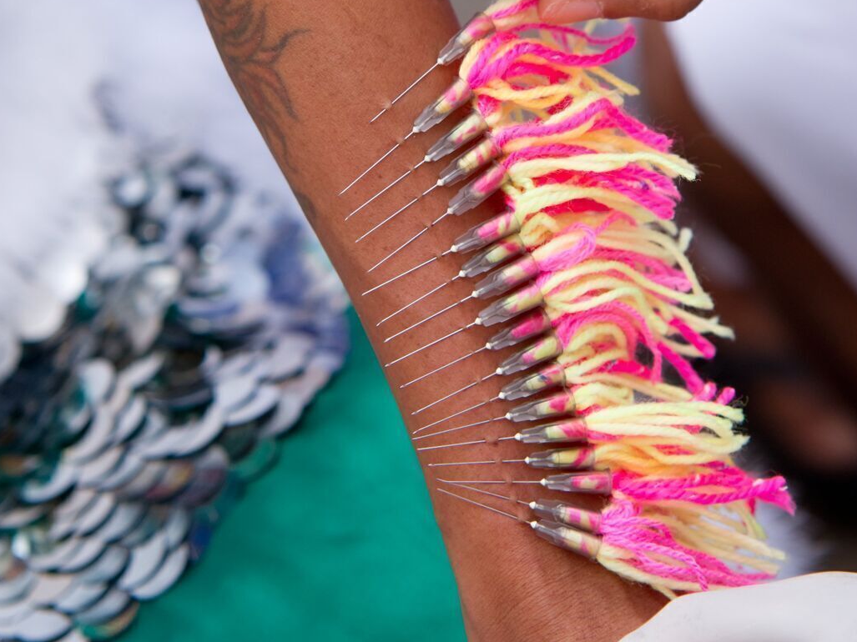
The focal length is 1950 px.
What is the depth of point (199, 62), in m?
0.639
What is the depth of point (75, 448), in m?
0.566
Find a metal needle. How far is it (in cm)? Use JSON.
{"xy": [462, 444], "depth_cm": 51.6}
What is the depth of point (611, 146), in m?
0.520
